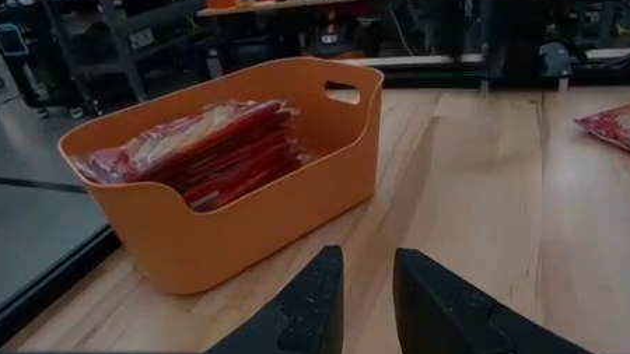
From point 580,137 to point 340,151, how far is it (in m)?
0.298

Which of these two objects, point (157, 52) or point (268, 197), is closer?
point (268, 197)

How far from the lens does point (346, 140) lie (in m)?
0.504

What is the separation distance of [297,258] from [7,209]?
265.3 centimetres

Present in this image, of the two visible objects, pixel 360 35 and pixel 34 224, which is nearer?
pixel 34 224

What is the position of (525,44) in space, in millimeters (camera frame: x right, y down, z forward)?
(300, -189, 637)

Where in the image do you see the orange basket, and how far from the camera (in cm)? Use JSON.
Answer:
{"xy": [231, 235], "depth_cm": 36.2}

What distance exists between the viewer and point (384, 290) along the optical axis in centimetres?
34.4

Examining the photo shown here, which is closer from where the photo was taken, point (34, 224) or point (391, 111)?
point (391, 111)

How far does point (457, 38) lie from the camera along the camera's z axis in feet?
1.314

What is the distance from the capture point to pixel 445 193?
44.5 centimetres

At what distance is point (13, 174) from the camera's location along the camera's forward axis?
290.4 centimetres

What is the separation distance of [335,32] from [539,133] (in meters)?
2.380

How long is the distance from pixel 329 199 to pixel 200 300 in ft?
0.460

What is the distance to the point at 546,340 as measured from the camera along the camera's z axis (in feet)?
0.197

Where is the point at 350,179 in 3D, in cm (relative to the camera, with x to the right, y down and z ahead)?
(3.3, 0.3, 42.0)

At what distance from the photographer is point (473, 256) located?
36.0 centimetres

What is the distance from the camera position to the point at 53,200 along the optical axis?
2473 mm
